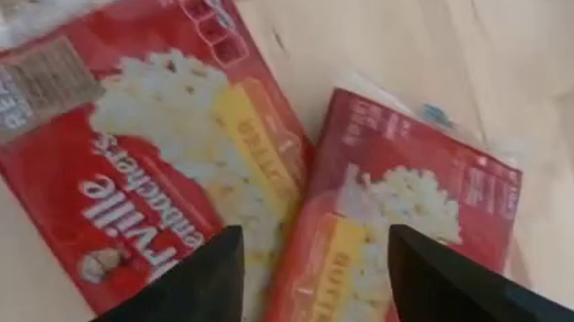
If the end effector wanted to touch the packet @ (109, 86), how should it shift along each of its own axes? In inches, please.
2.8 left, 1.0 up, 2.5 forward

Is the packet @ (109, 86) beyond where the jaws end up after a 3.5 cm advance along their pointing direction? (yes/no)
yes

